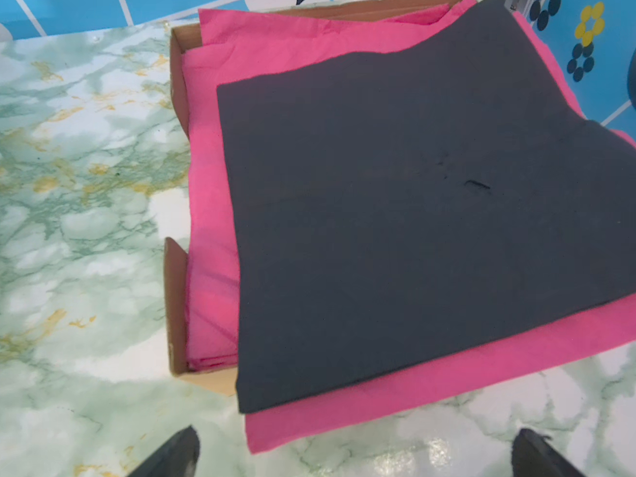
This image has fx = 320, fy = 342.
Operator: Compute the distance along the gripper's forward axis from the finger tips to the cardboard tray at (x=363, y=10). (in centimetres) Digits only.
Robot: 21.0
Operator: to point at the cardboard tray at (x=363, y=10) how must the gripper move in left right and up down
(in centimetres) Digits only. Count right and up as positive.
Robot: (1.0, 13.1)
